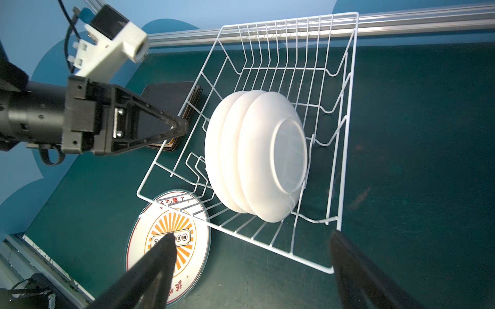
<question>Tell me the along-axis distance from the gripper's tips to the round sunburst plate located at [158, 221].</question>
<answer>The round sunburst plate located at [158, 221] is 21.7cm ahead.</answer>
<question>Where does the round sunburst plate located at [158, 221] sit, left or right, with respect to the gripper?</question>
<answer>I'd say left.</answer>
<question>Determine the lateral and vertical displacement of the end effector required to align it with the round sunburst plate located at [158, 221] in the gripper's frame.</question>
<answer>In the tool frame, pointing the fingers straight at the round sunburst plate located at [158, 221] calls for a shift of 20.4cm left and 24.6cm down.</answer>
